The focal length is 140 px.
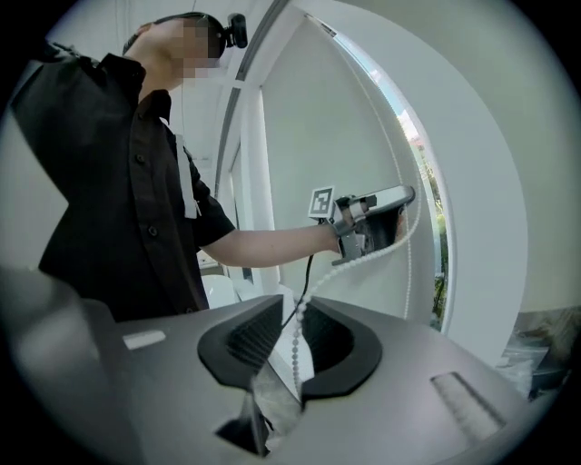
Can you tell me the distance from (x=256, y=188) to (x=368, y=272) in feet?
2.419

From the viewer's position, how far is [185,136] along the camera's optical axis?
153.1 cm

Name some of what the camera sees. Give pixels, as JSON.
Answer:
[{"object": "slack chain", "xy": [363, 258]}]

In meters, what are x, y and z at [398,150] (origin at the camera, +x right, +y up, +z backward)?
(0.251, 0.190, -0.257)

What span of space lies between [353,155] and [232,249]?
42.0cm

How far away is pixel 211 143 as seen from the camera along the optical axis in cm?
186.9

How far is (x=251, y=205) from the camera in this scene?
2.634 feet

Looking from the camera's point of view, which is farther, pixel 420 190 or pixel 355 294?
pixel 355 294

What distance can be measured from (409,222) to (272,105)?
1.085 meters

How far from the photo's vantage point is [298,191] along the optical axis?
0.623 metres

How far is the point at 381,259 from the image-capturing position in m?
0.329

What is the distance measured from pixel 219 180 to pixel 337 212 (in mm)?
3367

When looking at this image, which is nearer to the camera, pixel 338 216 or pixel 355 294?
pixel 338 216

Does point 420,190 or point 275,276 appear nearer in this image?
point 420,190

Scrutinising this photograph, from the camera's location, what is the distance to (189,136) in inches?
61.31

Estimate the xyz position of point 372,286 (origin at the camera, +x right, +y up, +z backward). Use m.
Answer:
(0.226, -0.169, -0.352)

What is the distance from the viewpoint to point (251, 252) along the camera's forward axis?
0.943ft

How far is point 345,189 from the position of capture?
409 millimetres
